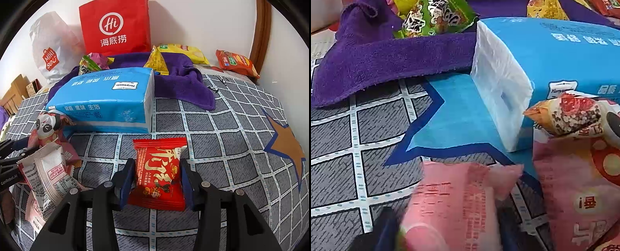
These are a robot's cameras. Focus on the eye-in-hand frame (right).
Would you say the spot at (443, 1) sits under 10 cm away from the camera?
No

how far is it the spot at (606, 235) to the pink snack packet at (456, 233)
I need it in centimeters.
7.5 cm

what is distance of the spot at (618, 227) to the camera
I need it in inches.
3.9 in

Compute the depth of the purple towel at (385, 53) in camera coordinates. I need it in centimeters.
16.9 cm

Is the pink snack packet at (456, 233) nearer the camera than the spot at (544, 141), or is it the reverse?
The pink snack packet at (456, 233)

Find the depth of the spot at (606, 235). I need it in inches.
3.9 in

